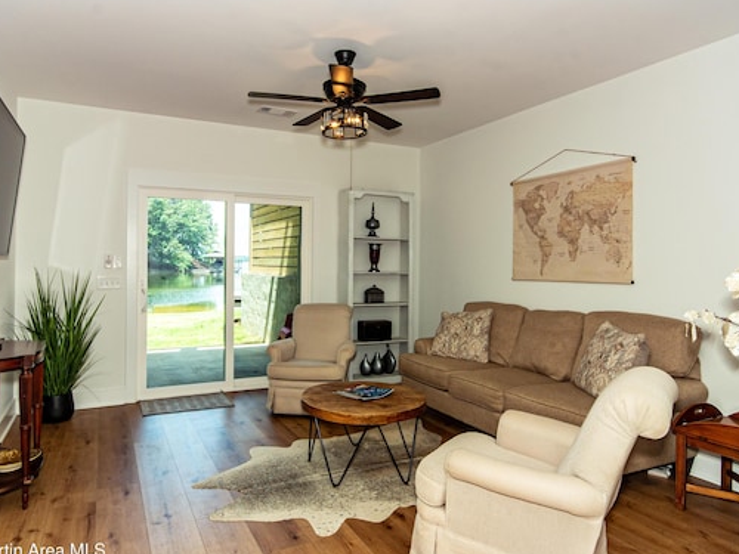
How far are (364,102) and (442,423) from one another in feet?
8.82

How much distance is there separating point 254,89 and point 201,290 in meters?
2.12

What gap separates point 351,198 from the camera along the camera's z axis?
5693 mm

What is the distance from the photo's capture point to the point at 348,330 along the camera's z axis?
5072mm

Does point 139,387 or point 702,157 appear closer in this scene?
point 702,157

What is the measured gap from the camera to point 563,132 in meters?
4.45

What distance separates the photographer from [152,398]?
16.6 ft

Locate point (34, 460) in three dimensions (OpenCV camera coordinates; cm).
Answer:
(-189, 104, 300)

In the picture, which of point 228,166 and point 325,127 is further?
point 228,166

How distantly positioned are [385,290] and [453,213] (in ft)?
3.88

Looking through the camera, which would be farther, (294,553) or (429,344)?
(429,344)

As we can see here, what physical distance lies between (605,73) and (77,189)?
4.38 meters

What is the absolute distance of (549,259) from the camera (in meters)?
4.56

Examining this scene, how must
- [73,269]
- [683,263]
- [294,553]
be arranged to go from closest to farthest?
[294,553]
[683,263]
[73,269]

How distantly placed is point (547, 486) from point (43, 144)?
15.4 ft

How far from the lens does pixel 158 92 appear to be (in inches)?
167

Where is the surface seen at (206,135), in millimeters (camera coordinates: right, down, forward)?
(-1600, -1389, 5194)

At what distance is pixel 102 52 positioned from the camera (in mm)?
3402

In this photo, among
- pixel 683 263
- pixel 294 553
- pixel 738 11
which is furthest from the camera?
pixel 683 263

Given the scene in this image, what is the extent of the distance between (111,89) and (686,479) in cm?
479

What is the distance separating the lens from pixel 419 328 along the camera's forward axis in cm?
634

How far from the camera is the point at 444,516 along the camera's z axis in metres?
2.29

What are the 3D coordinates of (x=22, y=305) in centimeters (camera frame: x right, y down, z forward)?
(-296, 24, 450)
